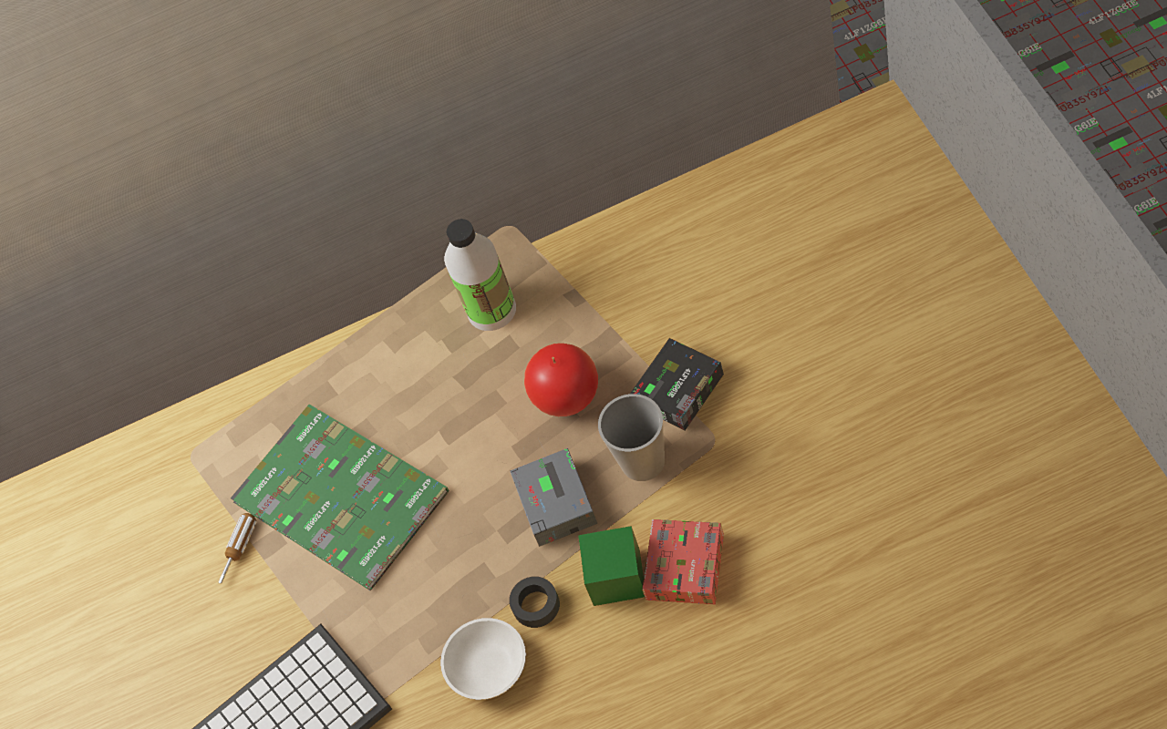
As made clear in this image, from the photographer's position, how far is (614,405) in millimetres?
2108

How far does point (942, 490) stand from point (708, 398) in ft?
0.926

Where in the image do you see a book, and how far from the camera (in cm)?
(340, 496), 219.7 cm

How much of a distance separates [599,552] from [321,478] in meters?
0.359

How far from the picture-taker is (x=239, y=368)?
8.830 feet

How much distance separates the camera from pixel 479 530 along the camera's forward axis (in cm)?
215.6

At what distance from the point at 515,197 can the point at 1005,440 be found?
825 mm

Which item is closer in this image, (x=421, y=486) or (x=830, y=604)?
(x=830, y=604)

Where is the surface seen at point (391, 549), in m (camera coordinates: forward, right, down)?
(2.151, -0.212, 0.204)

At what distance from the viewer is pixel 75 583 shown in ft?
7.262

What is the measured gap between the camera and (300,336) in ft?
8.824

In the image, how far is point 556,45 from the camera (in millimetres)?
2433

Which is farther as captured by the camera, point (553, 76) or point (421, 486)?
point (553, 76)

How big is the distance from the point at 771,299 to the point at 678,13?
44.9 centimetres

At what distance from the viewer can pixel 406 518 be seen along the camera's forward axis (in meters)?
2.167

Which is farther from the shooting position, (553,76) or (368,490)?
(553,76)

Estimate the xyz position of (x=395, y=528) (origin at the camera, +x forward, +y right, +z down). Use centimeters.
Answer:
(216.3, -20.9, 18.2)

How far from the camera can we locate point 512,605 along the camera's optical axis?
81.92 inches

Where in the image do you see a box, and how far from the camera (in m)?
[679, 382], 2.174 m
